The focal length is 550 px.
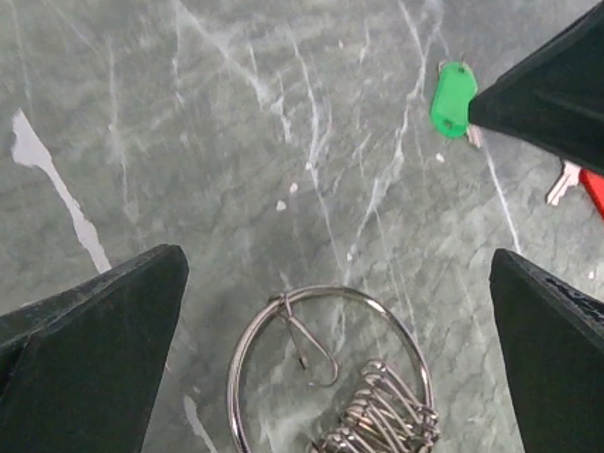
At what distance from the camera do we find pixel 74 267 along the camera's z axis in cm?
18.9

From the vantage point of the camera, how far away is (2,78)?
0.200 meters

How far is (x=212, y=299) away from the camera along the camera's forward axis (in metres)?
0.203

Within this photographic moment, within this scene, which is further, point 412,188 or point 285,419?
point 412,188

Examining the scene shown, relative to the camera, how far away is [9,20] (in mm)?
208

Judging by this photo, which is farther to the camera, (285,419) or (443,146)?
(443,146)

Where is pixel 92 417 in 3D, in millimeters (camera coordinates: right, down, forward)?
(-38, 34, 106)

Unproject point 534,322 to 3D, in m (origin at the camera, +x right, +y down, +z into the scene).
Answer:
(0.048, 0.020, 0.110)

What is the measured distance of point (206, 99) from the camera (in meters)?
0.230

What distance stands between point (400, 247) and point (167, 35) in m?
0.134

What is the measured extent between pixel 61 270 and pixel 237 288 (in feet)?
0.192

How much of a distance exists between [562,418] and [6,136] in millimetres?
187

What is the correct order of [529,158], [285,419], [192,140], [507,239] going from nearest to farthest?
[285,419], [192,140], [507,239], [529,158]

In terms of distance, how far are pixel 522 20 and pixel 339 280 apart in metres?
0.237

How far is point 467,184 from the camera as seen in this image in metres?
0.273

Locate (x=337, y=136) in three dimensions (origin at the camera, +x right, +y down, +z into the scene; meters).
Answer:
(0.017, -0.041, 0.250)

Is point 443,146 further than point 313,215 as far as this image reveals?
Yes

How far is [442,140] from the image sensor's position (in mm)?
276

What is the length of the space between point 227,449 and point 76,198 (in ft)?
0.322

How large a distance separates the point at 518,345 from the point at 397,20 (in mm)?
223

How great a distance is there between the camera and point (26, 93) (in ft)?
0.661

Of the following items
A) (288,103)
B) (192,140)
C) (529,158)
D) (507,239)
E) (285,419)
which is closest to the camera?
(285,419)

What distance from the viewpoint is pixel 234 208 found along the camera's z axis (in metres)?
0.218
